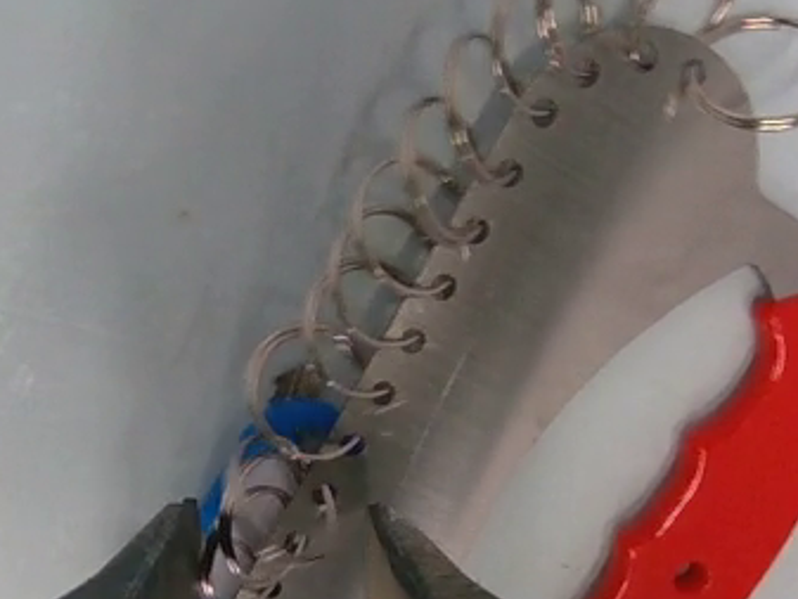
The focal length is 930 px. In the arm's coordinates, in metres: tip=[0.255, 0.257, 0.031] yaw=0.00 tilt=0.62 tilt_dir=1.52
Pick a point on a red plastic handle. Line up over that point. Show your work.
Red plastic handle: pixel (685, 564)
Where the gripper would land: (278, 506)
Error right in the image: about 0.076 m
Error up in the image: about -0.016 m
Image right, in the arm's axes = (cos(yaw), sin(yaw)) = (cos(0.00), sin(0.00)) = (1.000, 0.000)
Image up, in the arm's axes = (-sin(yaw), cos(yaw)) = (0.000, 1.000)
Move = error right * image right + error up * image up = 0.076 * (1.000, 0.000) + (-0.016) * (0.000, 1.000) = (0.076, -0.016) m
New position = tip + move = (0.255, 0.257) + (0.076, -0.016) = (0.331, 0.241) m
Distance to move = sqrt(0.076^2 + (-0.016)^2) = 0.078 m
Lined up to begin with (within 0.02 m)? 0.078 >= 0.02, so no
